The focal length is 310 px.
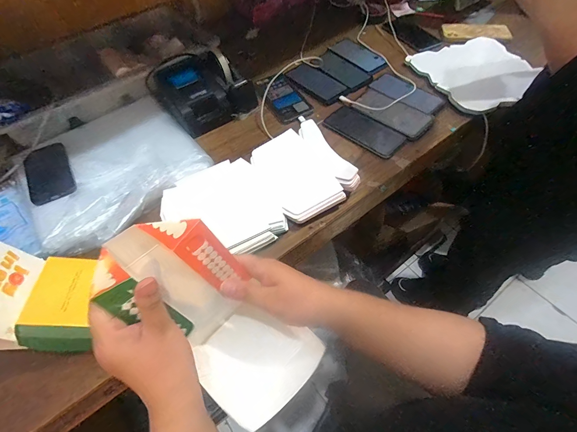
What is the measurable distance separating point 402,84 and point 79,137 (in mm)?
696

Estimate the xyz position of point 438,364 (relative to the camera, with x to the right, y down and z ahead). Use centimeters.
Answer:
(15.7, 15.5, 32.3)

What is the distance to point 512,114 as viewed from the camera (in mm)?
635

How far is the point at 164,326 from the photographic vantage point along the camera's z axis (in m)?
0.264

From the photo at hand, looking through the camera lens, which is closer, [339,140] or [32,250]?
[32,250]

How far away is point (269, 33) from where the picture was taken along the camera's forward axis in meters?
0.859

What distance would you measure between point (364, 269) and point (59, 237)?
0.792 m

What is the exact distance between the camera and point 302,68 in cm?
73.8

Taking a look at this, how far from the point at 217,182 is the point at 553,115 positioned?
24.79 inches

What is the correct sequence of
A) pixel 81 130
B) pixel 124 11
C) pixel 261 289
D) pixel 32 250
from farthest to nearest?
pixel 124 11, pixel 81 130, pixel 32 250, pixel 261 289

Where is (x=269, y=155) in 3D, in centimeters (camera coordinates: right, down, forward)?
(-3.7, -11.4, 58.0)

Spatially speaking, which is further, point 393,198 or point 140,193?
point 393,198

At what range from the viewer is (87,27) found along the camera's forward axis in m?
0.740

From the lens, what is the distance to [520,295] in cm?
116.0

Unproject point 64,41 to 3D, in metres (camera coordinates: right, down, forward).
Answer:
(-0.525, -0.409, 0.725)

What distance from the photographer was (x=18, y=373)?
39.4cm

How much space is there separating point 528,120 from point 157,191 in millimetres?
726

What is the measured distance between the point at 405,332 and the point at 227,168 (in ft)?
1.290

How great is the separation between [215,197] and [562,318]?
50.00 inches

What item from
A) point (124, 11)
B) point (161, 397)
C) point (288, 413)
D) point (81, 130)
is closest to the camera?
point (161, 397)

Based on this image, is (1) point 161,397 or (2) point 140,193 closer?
(1) point 161,397

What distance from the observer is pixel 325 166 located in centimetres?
53.9

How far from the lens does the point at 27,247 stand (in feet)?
1.546
